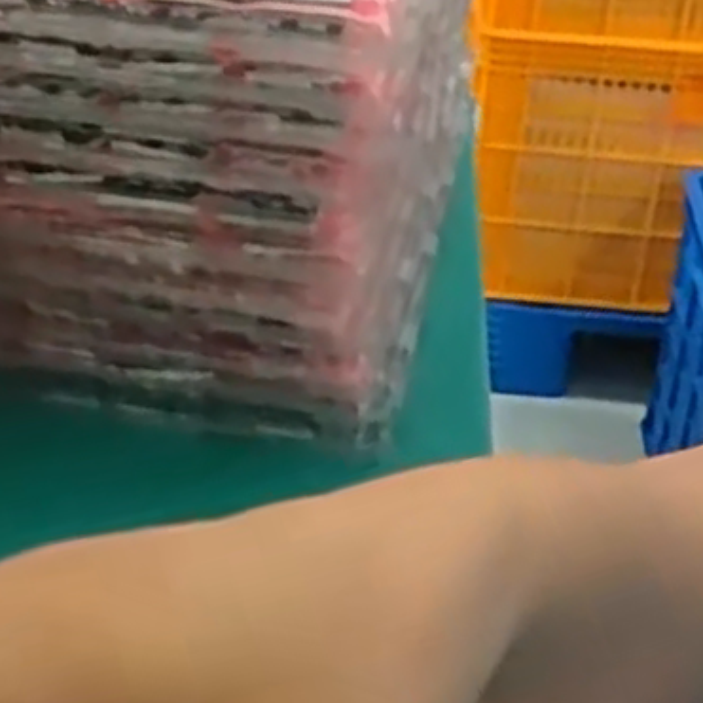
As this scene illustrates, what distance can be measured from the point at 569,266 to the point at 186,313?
51.40 inches

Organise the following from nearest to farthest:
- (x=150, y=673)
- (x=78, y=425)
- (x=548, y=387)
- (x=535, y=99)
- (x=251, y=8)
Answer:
(x=150, y=673), (x=251, y=8), (x=78, y=425), (x=535, y=99), (x=548, y=387)

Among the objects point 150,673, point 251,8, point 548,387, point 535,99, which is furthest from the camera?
point 548,387

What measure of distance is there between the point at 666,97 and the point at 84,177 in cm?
130.1

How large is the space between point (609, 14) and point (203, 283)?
1232mm

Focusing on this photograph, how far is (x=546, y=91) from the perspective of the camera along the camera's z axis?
1.584 metres

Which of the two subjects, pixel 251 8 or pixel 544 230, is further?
pixel 544 230

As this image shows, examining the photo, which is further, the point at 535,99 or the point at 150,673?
the point at 535,99

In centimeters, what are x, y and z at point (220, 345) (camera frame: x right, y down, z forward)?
(-4.8, -0.2, 44.7)

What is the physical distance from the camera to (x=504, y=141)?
1610 mm

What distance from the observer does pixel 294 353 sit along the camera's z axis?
0.443 m

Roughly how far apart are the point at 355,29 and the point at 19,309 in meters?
0.165

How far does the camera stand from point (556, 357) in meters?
1.751

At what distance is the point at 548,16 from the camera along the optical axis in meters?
1.534

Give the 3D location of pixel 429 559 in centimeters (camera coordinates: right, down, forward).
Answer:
(1.1, 3.1, 18.6)

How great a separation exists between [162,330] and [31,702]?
1.003ft

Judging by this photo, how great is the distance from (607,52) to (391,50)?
4.034 ft

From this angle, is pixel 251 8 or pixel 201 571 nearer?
pixel 201 571

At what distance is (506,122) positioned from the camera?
1.592 m

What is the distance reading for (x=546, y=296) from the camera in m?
1.710

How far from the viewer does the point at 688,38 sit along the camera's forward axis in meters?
1.542

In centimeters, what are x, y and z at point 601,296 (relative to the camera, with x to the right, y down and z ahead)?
(34.3, -7.7, 171.8)

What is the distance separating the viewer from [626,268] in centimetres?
169.7
